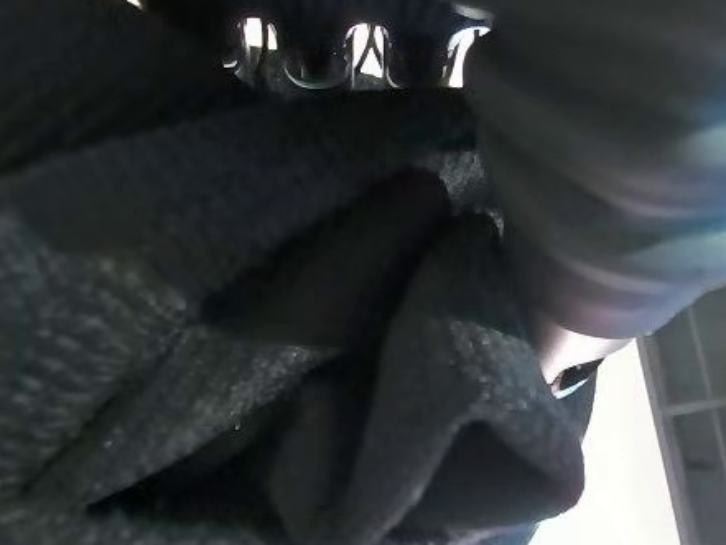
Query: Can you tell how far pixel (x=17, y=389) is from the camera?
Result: Around 6.1 centimeters
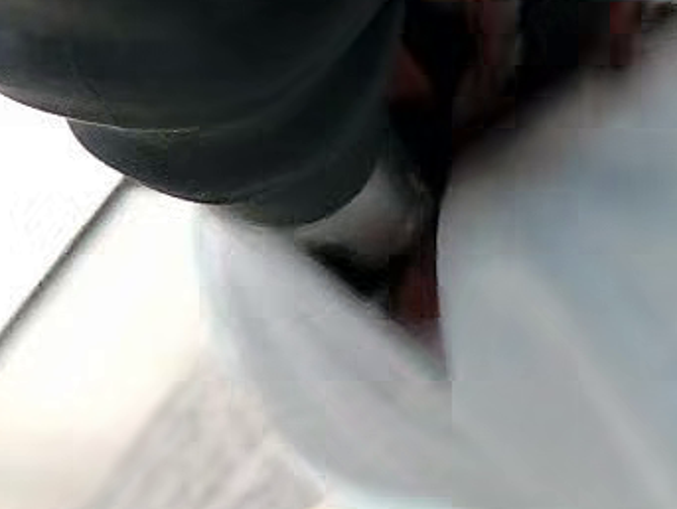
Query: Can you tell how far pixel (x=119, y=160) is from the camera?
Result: Around 8.0 centimeters
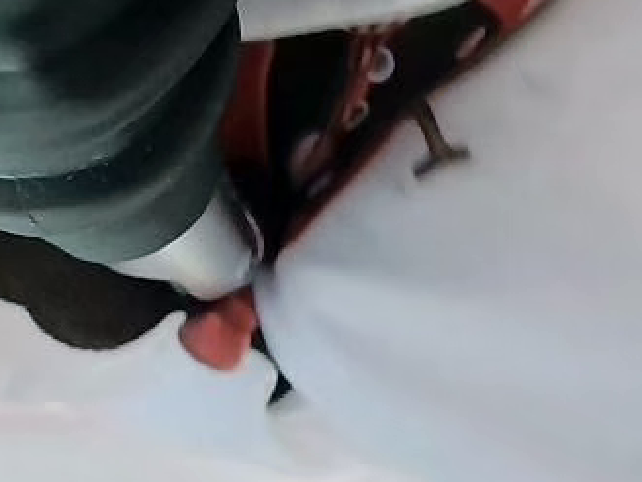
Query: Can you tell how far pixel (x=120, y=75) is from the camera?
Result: Around 6.4 centimeters
